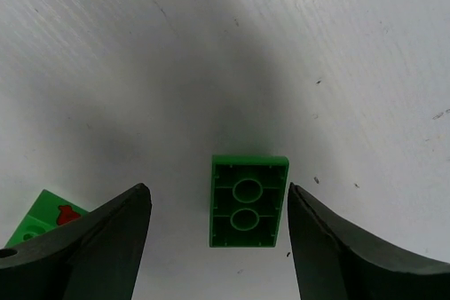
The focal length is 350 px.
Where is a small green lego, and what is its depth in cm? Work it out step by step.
Pixel: (247, 183)
Edge pixels: (211, 200), (281, 203)
Apparent span = sqrt((281 - 211)^2 + (203 - 200)^2) = 70 px
True span ≈ 3.1 cm
Depth = focal length * true span / apparent span = 350 * 3.1 / 70 = 15.5 cm
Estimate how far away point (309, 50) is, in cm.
14.1
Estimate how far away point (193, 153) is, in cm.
16.2
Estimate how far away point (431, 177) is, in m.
0.178
